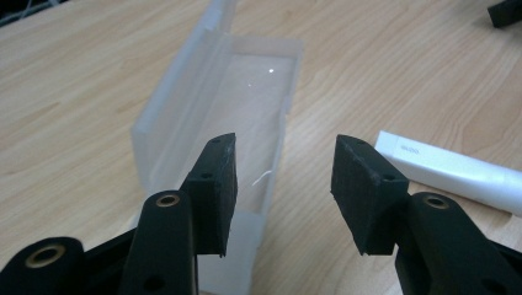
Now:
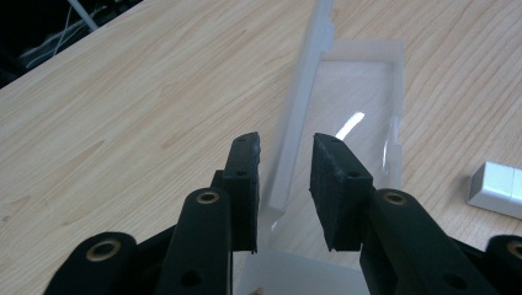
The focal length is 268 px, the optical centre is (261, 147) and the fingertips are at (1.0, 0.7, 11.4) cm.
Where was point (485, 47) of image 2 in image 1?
[400, 53]
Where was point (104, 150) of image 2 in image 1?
[58, 111]
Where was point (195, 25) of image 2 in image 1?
[162, 10]
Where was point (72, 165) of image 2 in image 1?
[23, 122]
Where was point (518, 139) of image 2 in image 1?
[411, 121]
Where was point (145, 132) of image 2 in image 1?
[102, 97]
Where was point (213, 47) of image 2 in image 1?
[177, 31]
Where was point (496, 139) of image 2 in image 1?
[396, 120]
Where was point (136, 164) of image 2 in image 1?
[89, 124]
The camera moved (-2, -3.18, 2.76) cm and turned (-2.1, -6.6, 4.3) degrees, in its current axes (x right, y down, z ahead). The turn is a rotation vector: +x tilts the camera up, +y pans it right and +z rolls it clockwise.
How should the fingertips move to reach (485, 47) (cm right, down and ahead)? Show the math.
Same point in image 1: (400, 53)
Lens distortion: small
Without the rotation = (400, 53) rotated by (2.1, 6.6, -4.3) degrees = (436, 22)
Disparity in x = 436 - 485 = -49 px
Pixels from centre = 436 - 261 = 175 px
Depth = (focal length * move right - pixels from centre * move ahead) / disparity = (268 * (-2) - 175 * 2.76) / (-49) = (-536 - 483) / (-49) = -1019 / (-49) = 20.8 cm
Right of the camera: about 17.6 cm
Down from the camera: about -7.9 cm
Offset = (right, down, depth) - fingertips = (17.6, -7.9, 20.8) - (1.0, 0.7, 11.4) = (16.6, -8.6, 9.4) cm
Between the fingers? no
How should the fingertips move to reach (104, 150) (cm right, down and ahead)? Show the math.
Same point in image 1: (58, 111)
Lens distortion: small
Without the rotation = (58, 111) rotated by (2.1, 6.6, -4.3) degrees = (100, 117)
Disparity in y = 117 - 150 = -33 px
Pixels from centre = 117 - 147 = -30 px
Depth = (focal length * move down - pixels from centre * move ahead) / disparity = (268 * (-3.18) - (-30) * 2.76) / (-33) = (-852.24 - (-82.8)) / (-33) = -769.44 / (-33) = 23.3 cm
Right of the camera: about -13.8 cm
Down from the camera: about 0.2 cm
Offset = (right, down, depth) - fingertips = (-13.8, 0.2, 23.3) - (1.0, 0.7, 11.4) = (-14.8, -0.5, 11.9) cm
Between the fingers? no
